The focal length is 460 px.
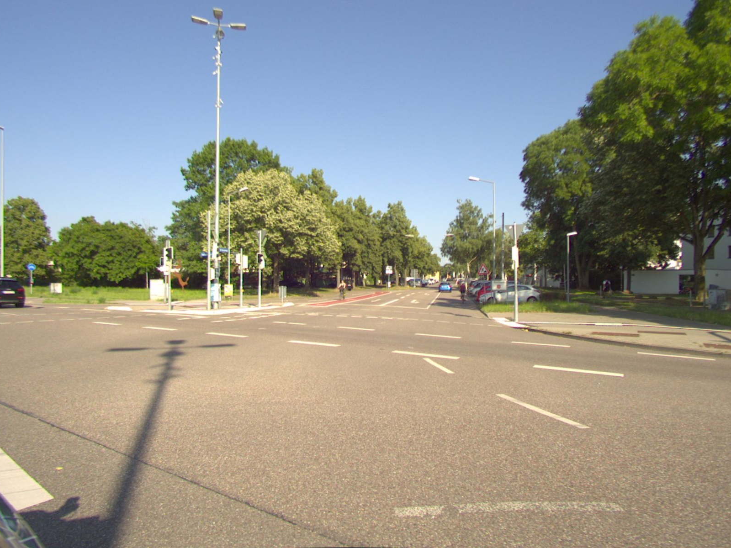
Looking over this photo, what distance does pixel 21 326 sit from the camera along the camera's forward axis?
47.3 feet

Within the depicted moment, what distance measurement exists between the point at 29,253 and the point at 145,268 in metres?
27.8

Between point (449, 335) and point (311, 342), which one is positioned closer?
point (311, 342)

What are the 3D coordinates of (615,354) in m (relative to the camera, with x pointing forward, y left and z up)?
(10.27, -5.52, -1.73)

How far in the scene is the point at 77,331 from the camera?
12930 millimetres

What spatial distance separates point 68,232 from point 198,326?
63257mm

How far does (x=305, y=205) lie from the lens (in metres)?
40.5

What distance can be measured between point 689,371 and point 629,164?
31.8 meters

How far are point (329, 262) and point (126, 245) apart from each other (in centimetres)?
3887

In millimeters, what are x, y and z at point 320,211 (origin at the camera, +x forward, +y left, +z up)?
(42298, 4231, 5642)

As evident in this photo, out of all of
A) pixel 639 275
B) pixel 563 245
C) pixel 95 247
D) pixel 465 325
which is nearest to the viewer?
pixel 465 325

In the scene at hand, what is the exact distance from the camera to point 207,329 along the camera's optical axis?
14398 mm

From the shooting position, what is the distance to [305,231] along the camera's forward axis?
40.1 metres

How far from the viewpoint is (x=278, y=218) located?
41.1 m

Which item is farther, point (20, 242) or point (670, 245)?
point (20, 242)

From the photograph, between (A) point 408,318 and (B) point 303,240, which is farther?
(B) point 303,240

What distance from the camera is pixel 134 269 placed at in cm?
6755

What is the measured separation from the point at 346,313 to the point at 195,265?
1596 inches

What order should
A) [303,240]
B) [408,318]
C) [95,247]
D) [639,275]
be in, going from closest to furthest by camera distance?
[408,318] → [303,240] → [639,275] → [95,247]

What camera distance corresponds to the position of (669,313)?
21487mm

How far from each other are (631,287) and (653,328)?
4216 centimetres

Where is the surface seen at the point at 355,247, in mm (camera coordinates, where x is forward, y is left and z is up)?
(60466, 1409, 3449)

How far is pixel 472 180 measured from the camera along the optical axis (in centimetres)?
3185
